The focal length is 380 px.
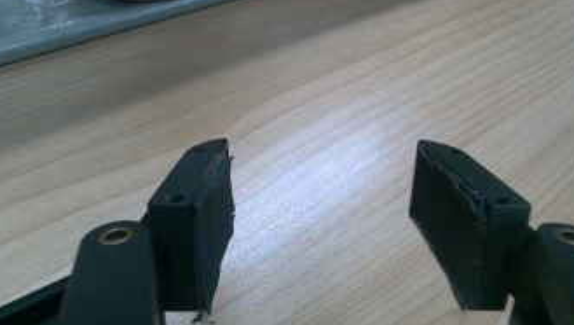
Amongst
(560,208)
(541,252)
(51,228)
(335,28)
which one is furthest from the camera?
(335,28)

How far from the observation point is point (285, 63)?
0.677 feet

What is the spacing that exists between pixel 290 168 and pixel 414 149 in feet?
0.22

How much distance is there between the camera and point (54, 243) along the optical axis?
14.0 cm

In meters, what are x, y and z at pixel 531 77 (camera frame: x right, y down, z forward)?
(0.158, -0.055, 0.241)

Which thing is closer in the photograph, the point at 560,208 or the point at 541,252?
the point at 541,252

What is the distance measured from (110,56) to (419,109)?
161mm

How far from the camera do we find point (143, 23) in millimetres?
200

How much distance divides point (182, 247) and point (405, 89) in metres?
0.17

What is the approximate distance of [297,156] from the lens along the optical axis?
17.8 cm

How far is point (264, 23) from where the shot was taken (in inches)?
8.63

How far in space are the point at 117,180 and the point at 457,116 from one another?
0.18 m

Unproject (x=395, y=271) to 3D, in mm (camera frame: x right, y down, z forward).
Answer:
(46, 46, 157)

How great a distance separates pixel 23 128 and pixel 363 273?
0.15 metres

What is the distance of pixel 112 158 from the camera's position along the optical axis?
161 mm

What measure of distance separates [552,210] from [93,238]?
20.9 cm

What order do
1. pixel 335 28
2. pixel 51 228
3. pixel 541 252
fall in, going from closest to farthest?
pixel 541 252
pixel 51 228
pixel 335 28

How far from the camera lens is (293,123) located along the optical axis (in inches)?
7.38

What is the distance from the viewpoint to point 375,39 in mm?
231

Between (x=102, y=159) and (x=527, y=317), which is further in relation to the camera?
(x=102, y=159)

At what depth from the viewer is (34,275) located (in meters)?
0.13

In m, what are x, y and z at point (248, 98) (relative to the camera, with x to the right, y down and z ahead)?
(-0.019, -0.031, 0.190)

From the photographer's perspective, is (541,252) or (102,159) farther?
(102,159)
